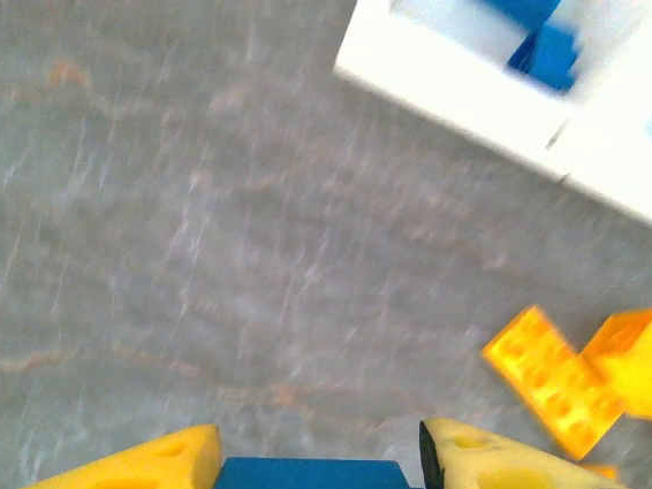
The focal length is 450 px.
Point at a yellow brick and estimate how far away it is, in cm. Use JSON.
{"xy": [560, 388], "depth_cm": 20.7}
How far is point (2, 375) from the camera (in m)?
0.182
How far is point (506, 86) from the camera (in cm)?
19.7
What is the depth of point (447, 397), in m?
0.208
